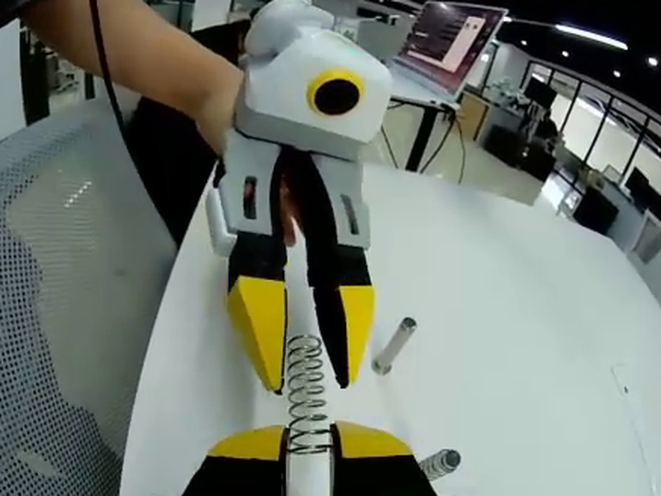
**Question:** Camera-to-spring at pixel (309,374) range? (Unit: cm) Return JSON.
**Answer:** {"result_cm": 14}

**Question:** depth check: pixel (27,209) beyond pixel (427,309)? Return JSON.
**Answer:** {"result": false}

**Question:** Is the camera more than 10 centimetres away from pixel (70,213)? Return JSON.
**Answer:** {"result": true}

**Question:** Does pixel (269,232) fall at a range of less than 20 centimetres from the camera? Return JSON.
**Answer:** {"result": true}

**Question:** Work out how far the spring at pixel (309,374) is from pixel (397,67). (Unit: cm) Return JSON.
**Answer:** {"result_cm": 85}

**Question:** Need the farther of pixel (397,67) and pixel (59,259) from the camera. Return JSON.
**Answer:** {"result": "pixel (397,67)"}

